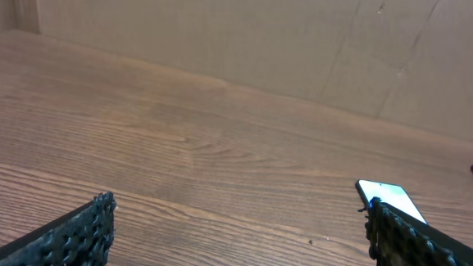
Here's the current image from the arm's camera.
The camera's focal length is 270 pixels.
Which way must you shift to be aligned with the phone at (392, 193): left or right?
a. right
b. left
a. right
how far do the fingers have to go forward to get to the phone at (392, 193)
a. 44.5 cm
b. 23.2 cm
b. 23.2 cm
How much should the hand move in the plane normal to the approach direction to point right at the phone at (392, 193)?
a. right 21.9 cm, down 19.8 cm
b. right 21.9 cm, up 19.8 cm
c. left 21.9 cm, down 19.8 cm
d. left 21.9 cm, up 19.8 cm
a. right 21.9 cm, down 19.8 cm
